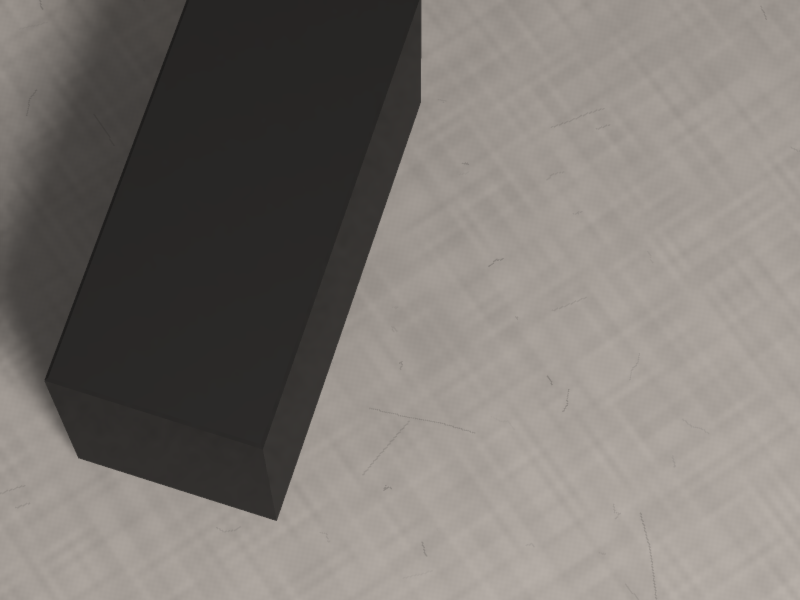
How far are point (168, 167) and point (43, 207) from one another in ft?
0.274

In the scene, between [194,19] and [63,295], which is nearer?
[194,19]

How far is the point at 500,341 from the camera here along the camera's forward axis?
0.742m

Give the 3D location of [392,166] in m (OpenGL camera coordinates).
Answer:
(-0.002, 0.034, -0.741)

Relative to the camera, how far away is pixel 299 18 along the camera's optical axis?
690mm

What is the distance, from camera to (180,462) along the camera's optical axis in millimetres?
699

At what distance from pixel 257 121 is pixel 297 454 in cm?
9.2

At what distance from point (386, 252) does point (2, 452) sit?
0.359 feet

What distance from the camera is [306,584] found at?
0.723m

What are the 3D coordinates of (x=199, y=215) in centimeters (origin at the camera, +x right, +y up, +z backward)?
(-4.6, 1.9, -67.5)

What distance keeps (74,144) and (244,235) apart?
100mm

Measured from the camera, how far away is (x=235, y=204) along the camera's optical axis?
0.676m

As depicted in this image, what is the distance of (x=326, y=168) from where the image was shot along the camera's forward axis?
26.72 inches

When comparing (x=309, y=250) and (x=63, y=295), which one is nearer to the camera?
(x=309, y=250)

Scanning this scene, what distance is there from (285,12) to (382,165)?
5.1 cm

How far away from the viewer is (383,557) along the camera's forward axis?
0.725 meters

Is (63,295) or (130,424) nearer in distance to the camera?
(130,424)

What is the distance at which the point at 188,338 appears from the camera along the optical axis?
2.187 feet

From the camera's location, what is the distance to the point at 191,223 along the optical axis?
675 mm

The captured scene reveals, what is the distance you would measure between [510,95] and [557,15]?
1.01 inches

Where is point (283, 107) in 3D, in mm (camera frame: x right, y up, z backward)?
(-27, 45, -683)
